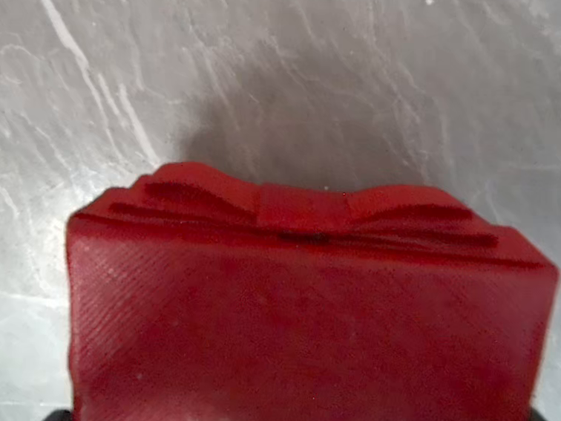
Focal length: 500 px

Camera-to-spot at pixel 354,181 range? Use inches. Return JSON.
{"answer_in": 5.3}

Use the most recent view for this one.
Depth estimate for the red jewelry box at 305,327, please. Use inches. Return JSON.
{"answer_in": 3.3}

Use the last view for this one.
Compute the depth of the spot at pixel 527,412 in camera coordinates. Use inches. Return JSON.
{"answer_in": 3.6}

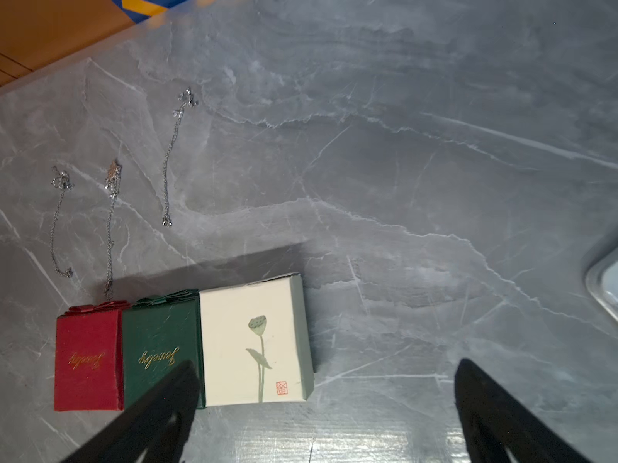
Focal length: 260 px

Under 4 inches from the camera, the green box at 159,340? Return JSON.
{"answer": false}

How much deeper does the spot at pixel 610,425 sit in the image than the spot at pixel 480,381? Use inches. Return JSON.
{"answer_in": 3.6}

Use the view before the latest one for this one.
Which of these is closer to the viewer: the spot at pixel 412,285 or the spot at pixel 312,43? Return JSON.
{"answer": "spot at pixel 412,285"}

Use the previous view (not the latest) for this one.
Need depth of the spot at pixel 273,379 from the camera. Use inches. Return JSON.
{"answer_in": 3.4}

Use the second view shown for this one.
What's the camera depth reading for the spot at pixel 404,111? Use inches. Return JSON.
{"answer_in": 9.2}

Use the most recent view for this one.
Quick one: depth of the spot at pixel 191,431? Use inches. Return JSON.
{"answer_in": 10.5}

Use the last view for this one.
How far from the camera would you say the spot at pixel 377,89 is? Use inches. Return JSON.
{"answer_in": 9.6}

